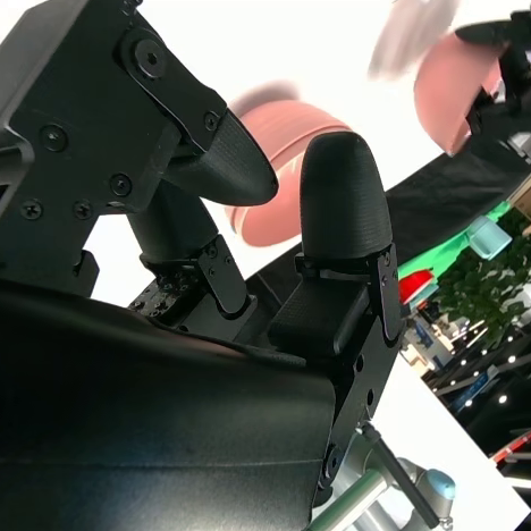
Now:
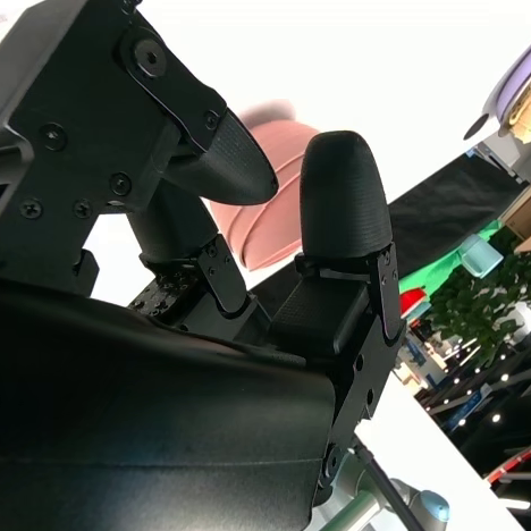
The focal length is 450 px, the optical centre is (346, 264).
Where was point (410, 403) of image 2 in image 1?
[417, 383]
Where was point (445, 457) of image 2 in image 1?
[451, 437]
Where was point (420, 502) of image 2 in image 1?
[426, 480]
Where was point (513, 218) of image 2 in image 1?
[522, 199]
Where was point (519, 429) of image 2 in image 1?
[525, 410]
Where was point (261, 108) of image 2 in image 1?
[264, 87]
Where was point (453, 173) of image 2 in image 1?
[460, 154]
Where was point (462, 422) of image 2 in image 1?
[468, 403]
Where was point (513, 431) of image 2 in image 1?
[519, 412]
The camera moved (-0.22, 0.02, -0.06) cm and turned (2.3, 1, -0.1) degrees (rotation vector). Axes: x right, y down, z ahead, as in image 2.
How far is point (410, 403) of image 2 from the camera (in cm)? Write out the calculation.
In image 1: (417, 383)
Lens distortion: small
With the camera's turn undone = (417, 383) rotated by (-2.3, -1, 0.1) degrees = (410, 402)
Parallax in y = 402 - 403 = -1 px, too small to triangulate
Estimated depth ≈ 203.6 cm
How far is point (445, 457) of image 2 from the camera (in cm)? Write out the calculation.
In image 1: (451, 437)
Lens distortion: small
With the camera's turn undone = (451, 437) rotated by (-2.3, -1, 0.1) degrees = (444, 458)
Parallax in x = 444 - 445 = -1 px, too small to triangulate
Estimated depth ≈ 195.0 cm
